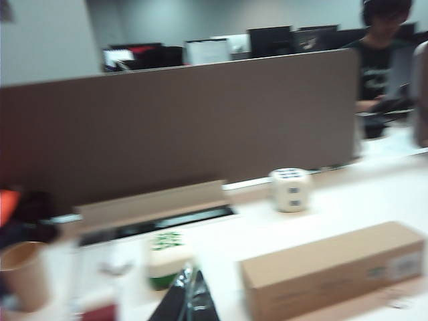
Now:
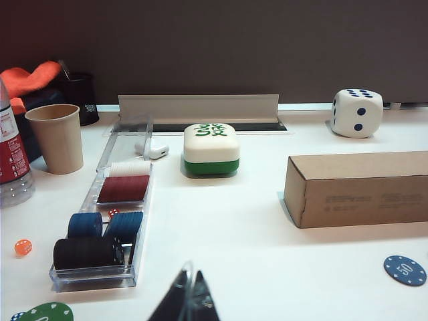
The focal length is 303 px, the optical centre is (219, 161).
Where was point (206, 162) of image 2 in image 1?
[169, 274]
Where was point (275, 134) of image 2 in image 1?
[228, 219]
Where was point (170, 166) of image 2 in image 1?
[136, 279]
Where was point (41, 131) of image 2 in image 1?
[11, 276]
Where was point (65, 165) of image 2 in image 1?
[36, 302]
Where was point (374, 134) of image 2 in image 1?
[310, 205]
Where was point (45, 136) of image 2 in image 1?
[15, 282]
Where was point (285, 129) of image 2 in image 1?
[236, 212]
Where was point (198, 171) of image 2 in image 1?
[163, 283]
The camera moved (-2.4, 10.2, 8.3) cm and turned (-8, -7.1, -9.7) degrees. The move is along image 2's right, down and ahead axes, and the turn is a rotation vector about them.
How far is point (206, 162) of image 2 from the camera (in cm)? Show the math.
Match in image 1: (169, 274)
Lens distortion: small
Corrected for the turn = (169, 274) rotated by (8, 7.1, 9.7) degrees = (194, 220)
Disparity in y = 220 - 162 = 58 px
Pixels from centre = 220 - 161 = 59 px
Depth = (focal length * move down - pixels from centre * move ahead) / disparity = (303 * 10.2 - 59 * 8.3) / 58 = (3090.6 - 489.7) / 58 = 2600.9 / 58 = 44.8 cm
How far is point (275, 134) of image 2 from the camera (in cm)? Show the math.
Match in image 1: (228, 219)
Lens distortion: small
Corrected for the turn = (228, 219) rotated by (8, 7.1, 9.7) degrees = (259, 180)
Disparity in y = 180 - 134 = 46 px
Pixels from centre = 180 - 161 = 19 px
Depth = (focal length * move down - pixels from centre * move ahead) / disparity = (303 * 10.2 - 19 * 8.3) / 46 = (3090.6 - 157.7) / 46 = 2932.9 / 46 = 63.8 cm
